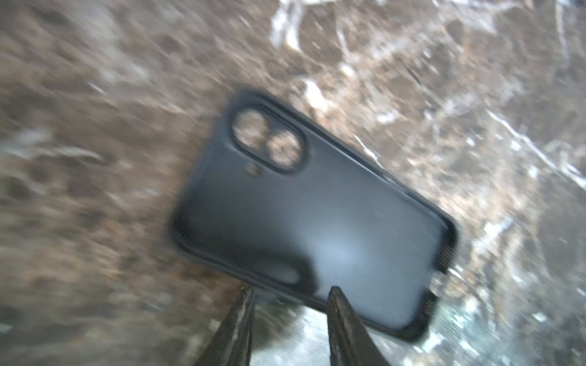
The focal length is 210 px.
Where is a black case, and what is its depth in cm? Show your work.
Position in the image: (312, 226)
Endpoints: (287, 297), (352, 150)
Apparent size = √((352 − 287)² + (297 − 150)²) = 161 px
Real size ≈ 8.0 cm
Distance = focal length × real size ÷ apparent size = 210 × 8.0 ÷ 161 = 10.4 cm
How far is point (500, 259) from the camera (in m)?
0.145
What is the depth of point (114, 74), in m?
0.085
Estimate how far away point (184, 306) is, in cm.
9.1
